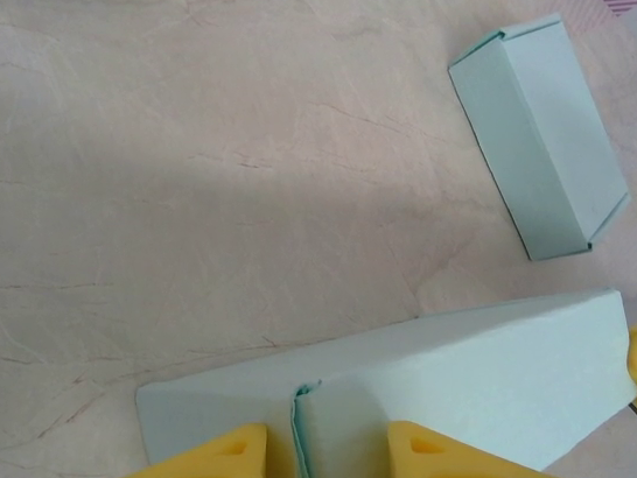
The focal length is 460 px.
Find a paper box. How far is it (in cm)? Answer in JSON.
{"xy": [520, 84], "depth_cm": 28.4}
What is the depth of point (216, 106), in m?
0.199
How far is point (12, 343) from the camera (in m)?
0.142
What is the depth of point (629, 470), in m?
0.373
